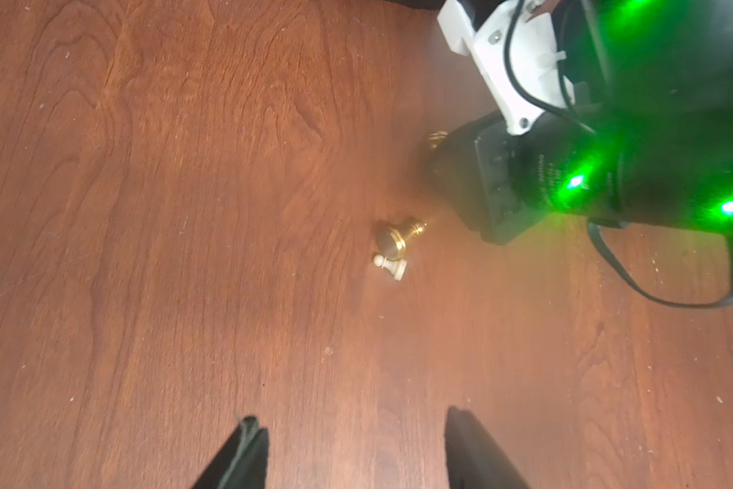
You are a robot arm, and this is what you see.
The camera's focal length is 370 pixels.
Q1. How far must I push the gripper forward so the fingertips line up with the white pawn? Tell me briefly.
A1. Roughly 17.2 cm.

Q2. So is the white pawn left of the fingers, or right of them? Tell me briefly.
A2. I'm going with right.

